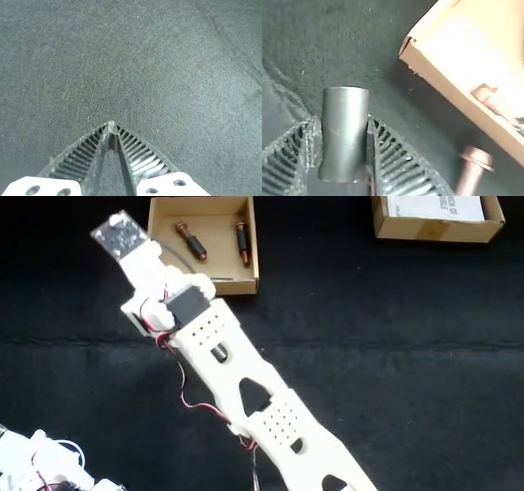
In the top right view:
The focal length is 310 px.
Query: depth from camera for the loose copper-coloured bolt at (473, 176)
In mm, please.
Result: I'd say 211 mm.
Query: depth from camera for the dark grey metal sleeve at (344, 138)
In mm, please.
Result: I'd say 125 mm.
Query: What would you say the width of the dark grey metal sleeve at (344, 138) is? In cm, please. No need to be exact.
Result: Maybe 2 cm.
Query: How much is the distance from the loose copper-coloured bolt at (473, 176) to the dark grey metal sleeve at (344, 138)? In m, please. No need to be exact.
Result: My estimate is 0.13 m.
